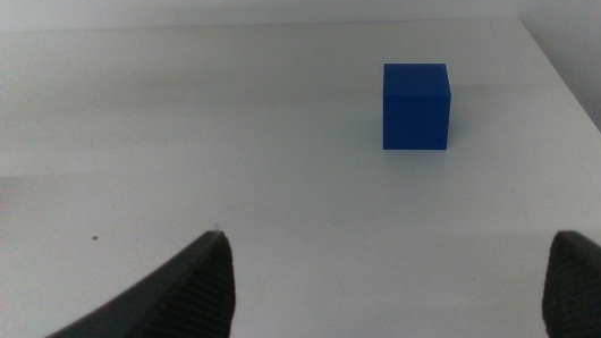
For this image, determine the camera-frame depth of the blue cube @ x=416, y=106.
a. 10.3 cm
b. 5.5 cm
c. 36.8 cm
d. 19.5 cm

c

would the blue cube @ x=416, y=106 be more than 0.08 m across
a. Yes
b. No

b

